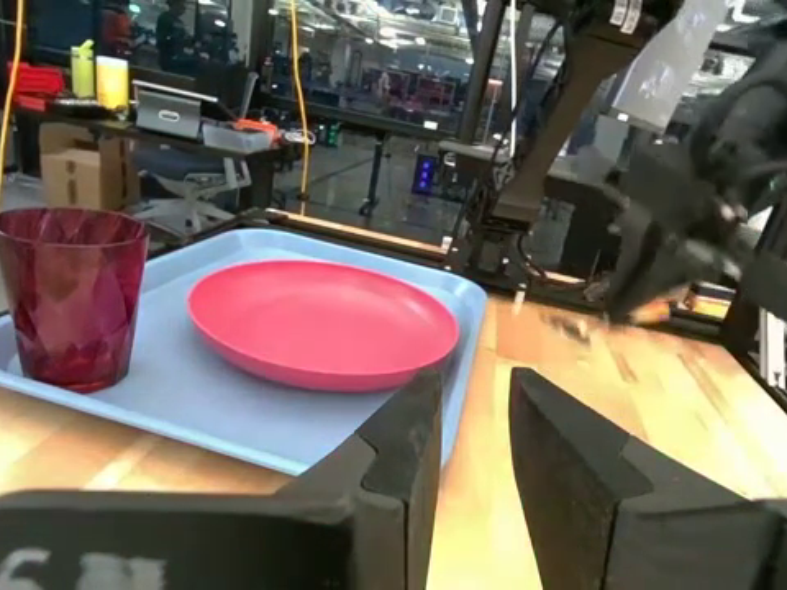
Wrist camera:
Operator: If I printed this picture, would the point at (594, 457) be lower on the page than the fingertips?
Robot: yes
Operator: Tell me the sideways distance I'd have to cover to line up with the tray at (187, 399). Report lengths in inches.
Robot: left by 7.5
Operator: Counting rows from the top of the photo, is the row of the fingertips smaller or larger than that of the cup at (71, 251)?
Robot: larger
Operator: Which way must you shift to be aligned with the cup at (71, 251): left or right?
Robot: left
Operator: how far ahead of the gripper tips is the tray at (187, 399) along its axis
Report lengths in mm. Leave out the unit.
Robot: 253
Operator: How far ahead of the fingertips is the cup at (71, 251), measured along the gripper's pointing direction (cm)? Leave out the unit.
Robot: 22.7
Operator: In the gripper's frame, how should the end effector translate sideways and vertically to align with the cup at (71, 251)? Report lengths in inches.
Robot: left by 9.3, down by 1.2
